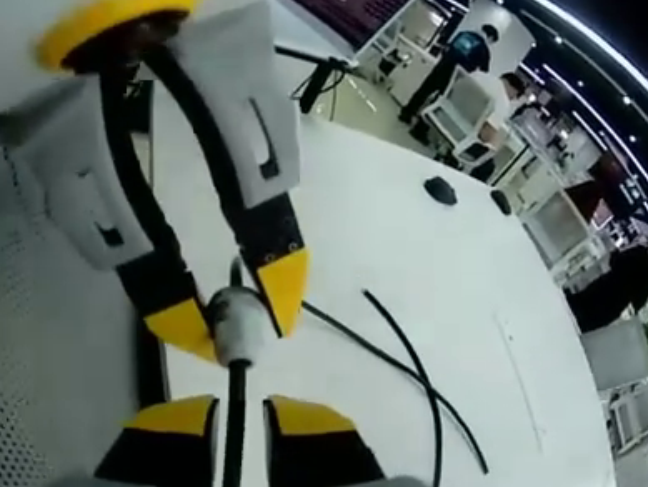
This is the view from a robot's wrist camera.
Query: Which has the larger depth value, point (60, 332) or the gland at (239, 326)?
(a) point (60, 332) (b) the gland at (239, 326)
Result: (a) point (60, 332)
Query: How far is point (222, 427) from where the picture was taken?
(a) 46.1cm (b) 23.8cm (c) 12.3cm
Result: (b) 23.8cm
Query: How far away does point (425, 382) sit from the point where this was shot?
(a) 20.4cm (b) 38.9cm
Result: (b) 38.9cm
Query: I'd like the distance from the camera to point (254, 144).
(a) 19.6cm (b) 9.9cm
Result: (b) 9.9cm
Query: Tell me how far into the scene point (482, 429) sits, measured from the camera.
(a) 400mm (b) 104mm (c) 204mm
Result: (a) 400mm
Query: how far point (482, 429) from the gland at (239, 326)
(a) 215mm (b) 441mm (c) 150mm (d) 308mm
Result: (b) 441mm
